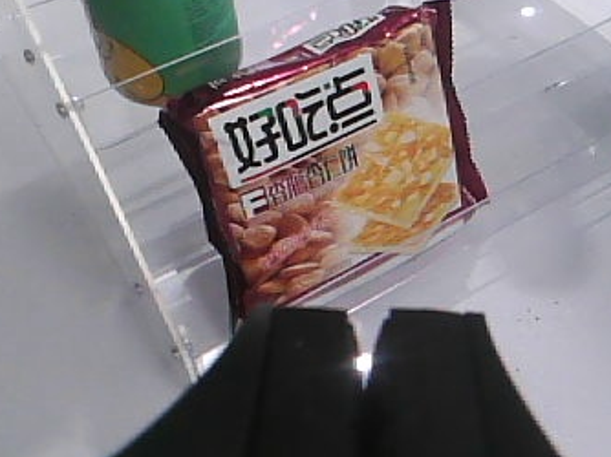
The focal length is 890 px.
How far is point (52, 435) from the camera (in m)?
0.413
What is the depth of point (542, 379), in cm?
42.3
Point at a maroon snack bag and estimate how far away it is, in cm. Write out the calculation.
Location: (328, 159)
Endpoints: (204, 207), (460, 108)
Size in pixels = √((460 - 204)² + (207 - 108)²) = 274 px
Physical size ≈ 13.5 cm
Distance = focal length · physical size / size in pixels = 890 · 13.5 / 274 = 43.9 cm
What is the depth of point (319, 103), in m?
0.393
